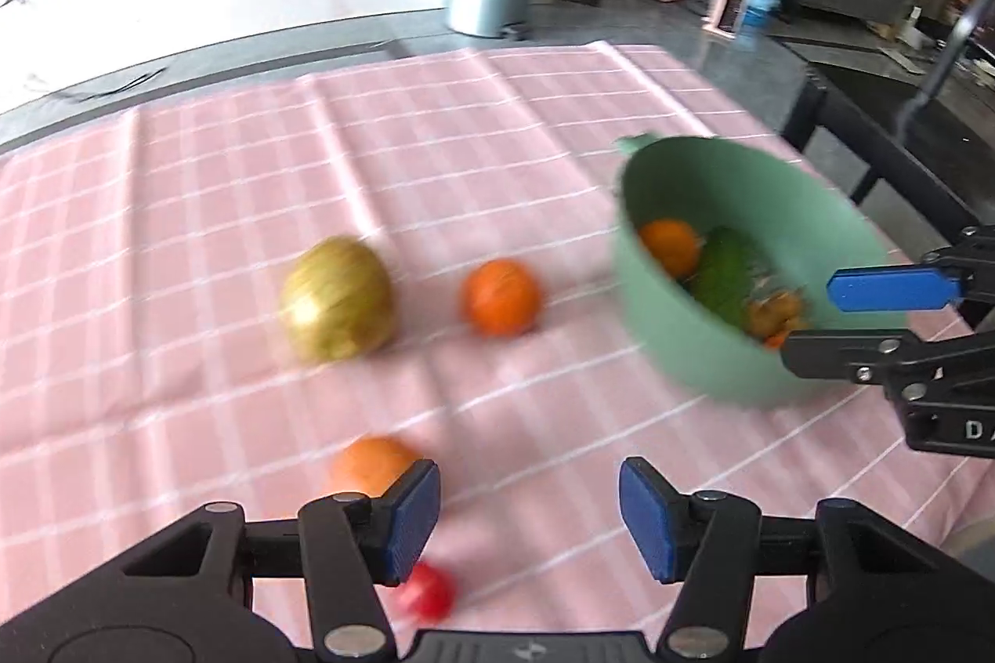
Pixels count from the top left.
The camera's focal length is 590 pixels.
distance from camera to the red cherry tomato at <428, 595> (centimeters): 22
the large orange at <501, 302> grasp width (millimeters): 45
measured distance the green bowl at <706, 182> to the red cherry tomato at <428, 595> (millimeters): 323
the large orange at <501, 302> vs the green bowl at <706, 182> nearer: large orange
